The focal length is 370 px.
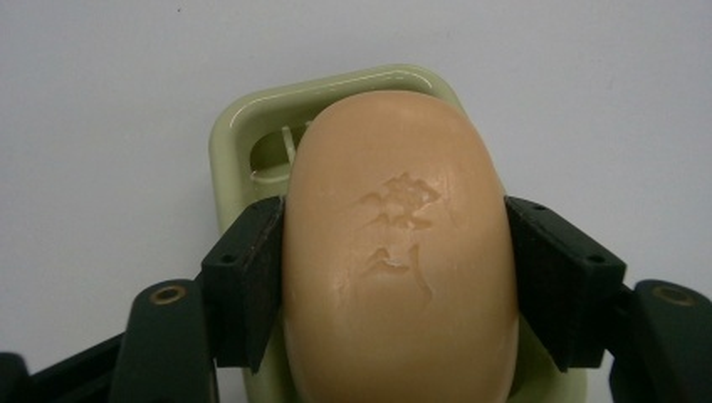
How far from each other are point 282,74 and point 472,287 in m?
0.13

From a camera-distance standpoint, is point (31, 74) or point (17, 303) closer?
point (17, 303)

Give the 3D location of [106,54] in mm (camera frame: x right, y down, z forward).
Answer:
(-117, -69, 170)

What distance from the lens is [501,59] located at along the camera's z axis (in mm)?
174

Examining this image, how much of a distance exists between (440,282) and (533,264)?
2.3 centimetres

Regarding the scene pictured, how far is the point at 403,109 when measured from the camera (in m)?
0.09

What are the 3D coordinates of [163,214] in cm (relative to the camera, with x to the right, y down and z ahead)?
(-7.4, 0.5, 14.0)

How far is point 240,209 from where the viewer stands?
108mm

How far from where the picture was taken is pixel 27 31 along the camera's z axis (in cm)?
17.4

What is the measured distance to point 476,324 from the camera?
2.90 inches

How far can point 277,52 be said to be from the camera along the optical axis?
0.17 meters

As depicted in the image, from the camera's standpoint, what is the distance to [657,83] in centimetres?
17.1

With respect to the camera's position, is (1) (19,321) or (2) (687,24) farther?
(2) (687,24)

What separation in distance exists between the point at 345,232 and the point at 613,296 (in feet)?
0.17

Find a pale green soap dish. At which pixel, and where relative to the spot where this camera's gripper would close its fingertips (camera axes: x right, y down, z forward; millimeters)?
[252, 126], offset (-45, -33, 10)

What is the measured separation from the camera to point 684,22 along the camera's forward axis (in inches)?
7.34
